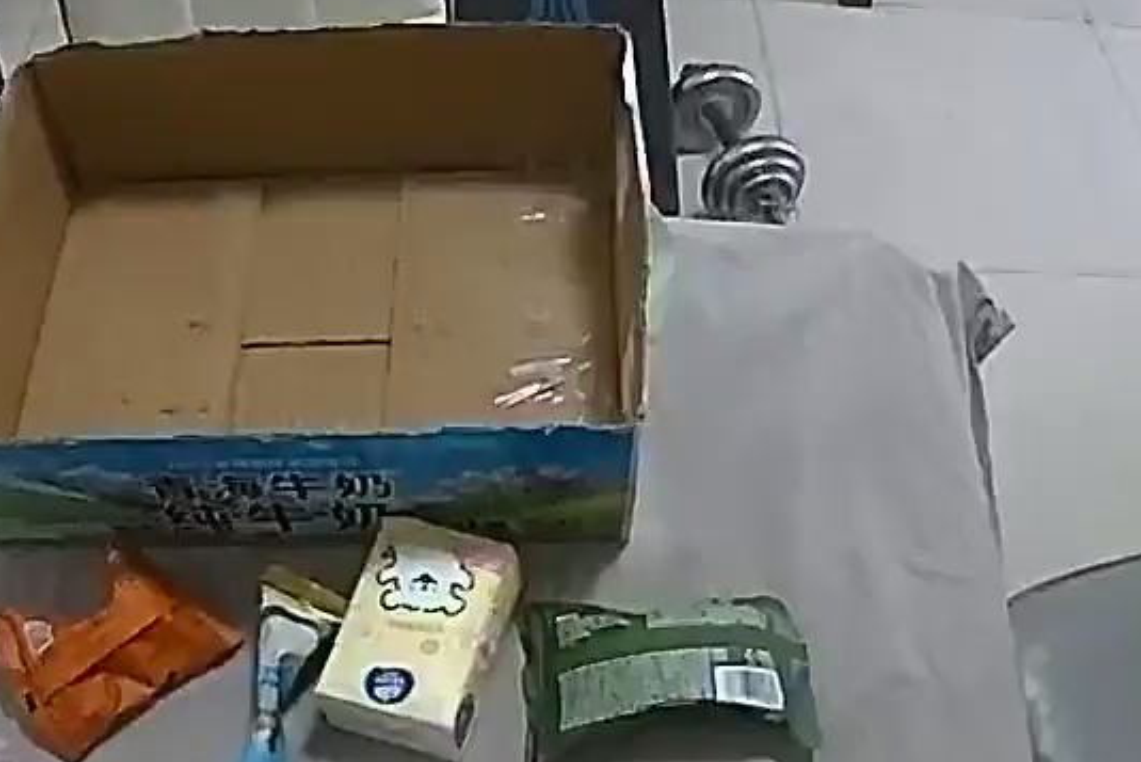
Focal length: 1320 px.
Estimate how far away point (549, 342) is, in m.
0.68
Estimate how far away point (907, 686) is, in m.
0.60
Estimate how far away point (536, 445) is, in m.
0.55
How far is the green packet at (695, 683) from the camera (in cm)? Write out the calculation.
Physical size ≈ 12.7 cm
Edges: (526, 691), (811, 678)
Apparent size = √((811 - 526)² + (691 - 678)²) = 285 px
Distance from the camera = focal length · physical size / apparent size = 1320 · 12.7 / 285 = 58.8 cm
